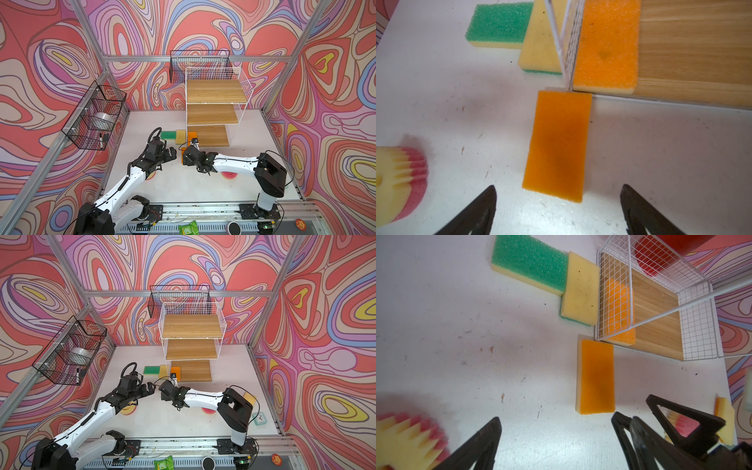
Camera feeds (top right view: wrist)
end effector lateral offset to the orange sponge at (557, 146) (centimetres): 0.3 right
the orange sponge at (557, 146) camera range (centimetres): 15.6
